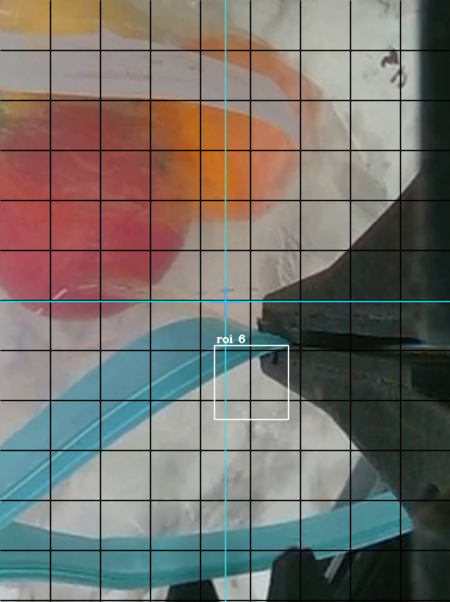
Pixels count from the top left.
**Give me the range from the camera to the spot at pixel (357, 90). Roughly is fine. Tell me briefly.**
The depth of the spot at pixel (357, 90) is 404 mm.

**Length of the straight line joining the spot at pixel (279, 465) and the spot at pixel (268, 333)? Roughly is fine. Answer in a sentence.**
The 3D distance between the spot at pixel (279, 465) and the spot at pixel (268, 333) comes to 371 mm.

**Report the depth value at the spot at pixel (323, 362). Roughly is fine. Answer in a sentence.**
The distance from the camera to the spot at pixel (323, 362) is 109 mm.

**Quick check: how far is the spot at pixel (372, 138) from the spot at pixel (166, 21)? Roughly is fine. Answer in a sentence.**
A straight line from the spot at pixel (372, 138) to the spot at pixel (166, 21) would be 124 mm long.

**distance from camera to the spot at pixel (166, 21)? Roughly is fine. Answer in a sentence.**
In this image, the depth of the spot at pixel (166, 21) is roughly 364 mm.

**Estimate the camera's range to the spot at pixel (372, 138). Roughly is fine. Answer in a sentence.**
Looking through the camera, the spot at pixel (372, 138) is about 416 mm away.

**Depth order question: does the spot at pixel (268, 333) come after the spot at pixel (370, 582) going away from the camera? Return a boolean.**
False

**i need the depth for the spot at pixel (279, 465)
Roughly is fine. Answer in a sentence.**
By my estimate, the spot at pixel (279, 465) is 491 mm from the camera.

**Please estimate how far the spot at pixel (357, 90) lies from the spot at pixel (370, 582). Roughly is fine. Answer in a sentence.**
In the real scene, the spot at pixel (357, 90) and the spot at pixel (370, 582) are separated by 331 mm, point to point.

